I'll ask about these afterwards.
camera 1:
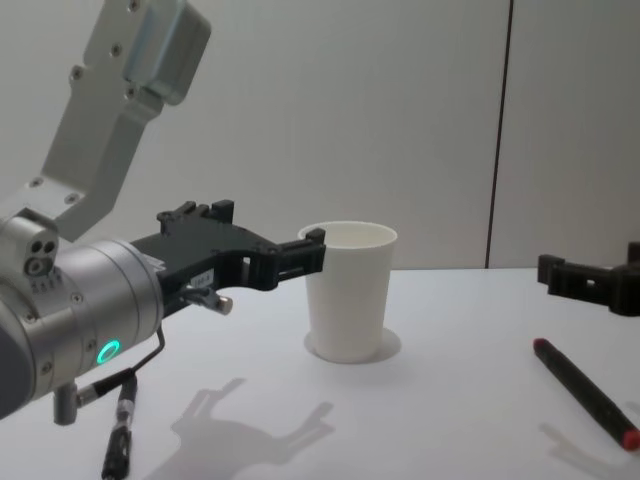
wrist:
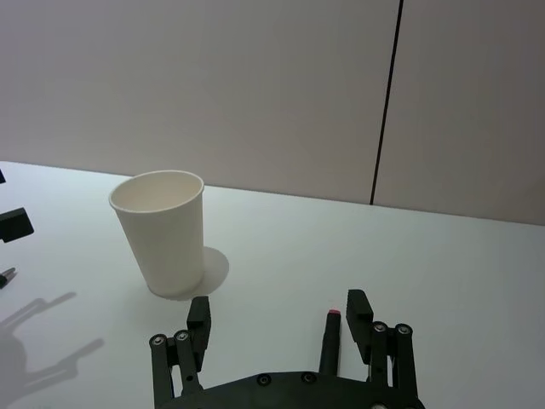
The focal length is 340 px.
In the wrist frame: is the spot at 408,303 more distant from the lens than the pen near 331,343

yep

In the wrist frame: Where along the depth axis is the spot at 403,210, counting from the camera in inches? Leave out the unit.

19.3

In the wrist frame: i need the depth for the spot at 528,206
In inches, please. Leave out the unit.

17.3

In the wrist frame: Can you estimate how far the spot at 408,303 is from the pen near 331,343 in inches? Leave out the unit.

4.2

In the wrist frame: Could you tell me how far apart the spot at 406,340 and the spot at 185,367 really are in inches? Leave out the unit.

3.6

